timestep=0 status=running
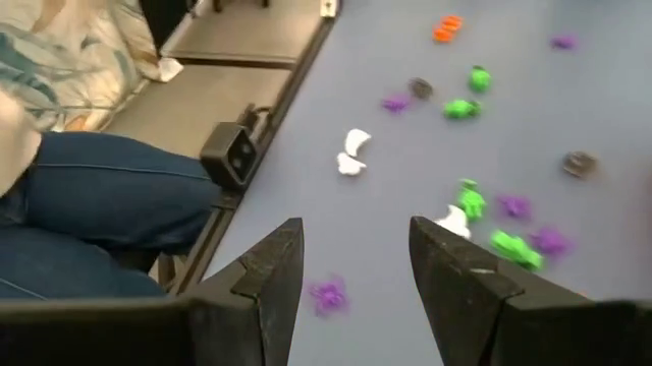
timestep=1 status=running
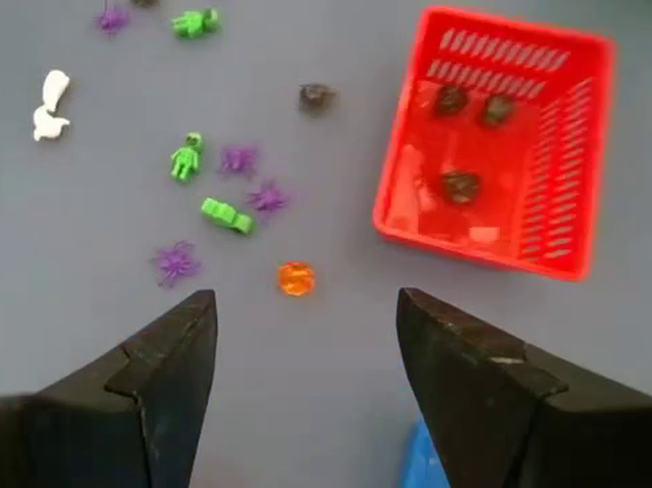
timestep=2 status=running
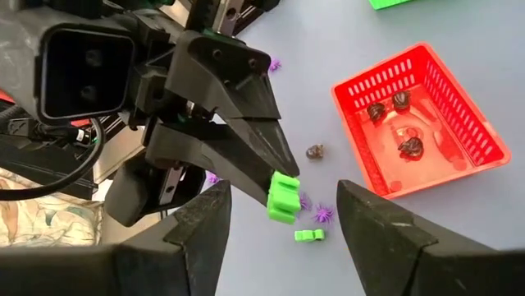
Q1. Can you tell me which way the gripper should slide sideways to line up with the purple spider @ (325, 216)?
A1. Right.

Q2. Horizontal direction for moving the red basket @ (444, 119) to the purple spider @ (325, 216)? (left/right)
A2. Left.

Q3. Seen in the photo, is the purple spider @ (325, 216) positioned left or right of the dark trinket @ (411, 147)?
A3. Left.

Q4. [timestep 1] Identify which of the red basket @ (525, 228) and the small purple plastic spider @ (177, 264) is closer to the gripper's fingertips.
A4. The small purple plastic spider.

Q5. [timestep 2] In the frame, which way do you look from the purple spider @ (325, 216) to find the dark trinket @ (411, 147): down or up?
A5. Up.

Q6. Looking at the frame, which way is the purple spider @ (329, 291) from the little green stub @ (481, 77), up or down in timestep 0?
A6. Down.

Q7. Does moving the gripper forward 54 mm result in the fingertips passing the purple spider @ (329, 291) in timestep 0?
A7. No.

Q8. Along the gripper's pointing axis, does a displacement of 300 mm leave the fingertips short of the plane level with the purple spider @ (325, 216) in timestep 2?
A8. No.

